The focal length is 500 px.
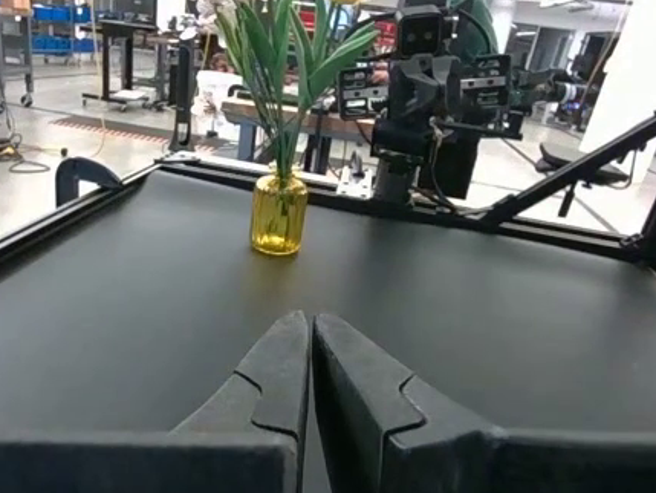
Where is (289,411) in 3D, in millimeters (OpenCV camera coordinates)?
(-5, 21, 63)

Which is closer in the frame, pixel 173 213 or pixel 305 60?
pixel 305 60

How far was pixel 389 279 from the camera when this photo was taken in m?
0.559

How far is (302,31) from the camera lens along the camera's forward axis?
1.444 feet

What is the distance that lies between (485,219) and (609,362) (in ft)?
1.023

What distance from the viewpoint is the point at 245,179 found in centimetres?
76.9

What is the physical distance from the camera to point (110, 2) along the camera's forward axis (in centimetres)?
513.5

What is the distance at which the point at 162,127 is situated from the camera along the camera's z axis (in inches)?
192.75

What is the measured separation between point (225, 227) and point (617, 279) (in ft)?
1.620

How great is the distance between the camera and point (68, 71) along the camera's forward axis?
5712 millimetres

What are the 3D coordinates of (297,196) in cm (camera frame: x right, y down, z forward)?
(-3.6, -5.5, 55.2)

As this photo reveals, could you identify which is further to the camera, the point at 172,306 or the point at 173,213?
the point at 173,213

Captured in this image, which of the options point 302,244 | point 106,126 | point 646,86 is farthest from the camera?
point 106,126

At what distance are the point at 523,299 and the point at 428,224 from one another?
21.6 cm

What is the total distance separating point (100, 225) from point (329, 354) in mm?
562

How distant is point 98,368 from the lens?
344 millimetres

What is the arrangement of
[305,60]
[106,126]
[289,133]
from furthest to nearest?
[106,126], [289,133], [305,60]

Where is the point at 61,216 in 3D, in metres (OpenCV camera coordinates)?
(-0.314, -0.035, 0.552)

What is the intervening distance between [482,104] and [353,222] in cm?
23.1

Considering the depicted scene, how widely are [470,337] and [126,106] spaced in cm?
569.3

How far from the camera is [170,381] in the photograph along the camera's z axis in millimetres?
345

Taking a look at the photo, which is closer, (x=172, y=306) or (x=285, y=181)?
(x=172, y=306)

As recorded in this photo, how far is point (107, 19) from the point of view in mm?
4990
